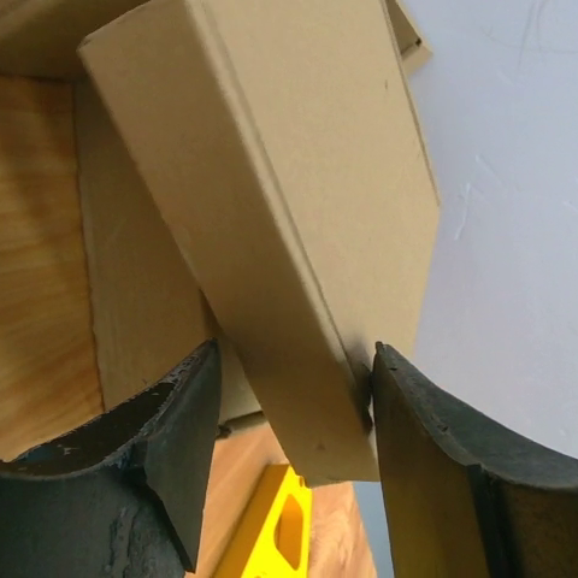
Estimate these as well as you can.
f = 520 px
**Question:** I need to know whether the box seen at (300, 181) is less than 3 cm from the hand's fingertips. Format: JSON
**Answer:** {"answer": false}

